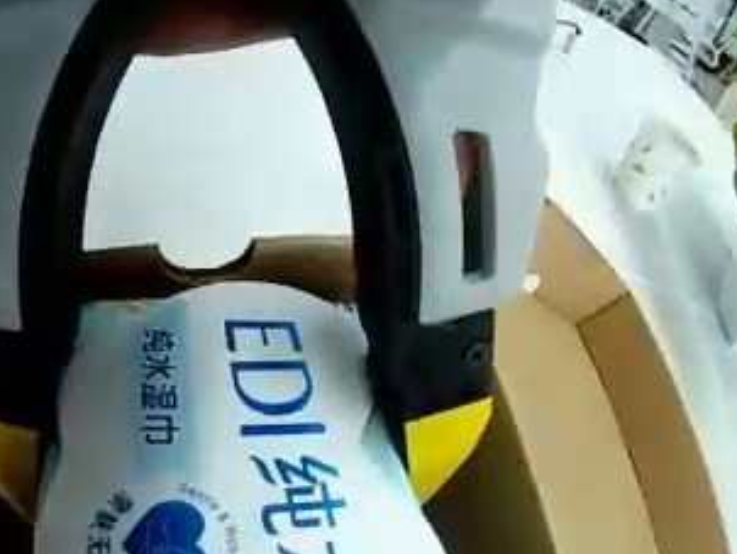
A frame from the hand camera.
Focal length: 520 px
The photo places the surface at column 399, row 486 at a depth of 9.0 cm.
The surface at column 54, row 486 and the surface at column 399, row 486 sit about 6.3 cm from each other.
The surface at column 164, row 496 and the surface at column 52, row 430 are 3.1 cm apart.
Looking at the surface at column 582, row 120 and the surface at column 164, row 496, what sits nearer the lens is the surface at column 164, row 496.
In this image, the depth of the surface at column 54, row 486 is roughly 7.1 cm.
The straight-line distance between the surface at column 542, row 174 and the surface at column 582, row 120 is 56.1 cm.
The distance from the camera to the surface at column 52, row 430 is 8.3 cm.
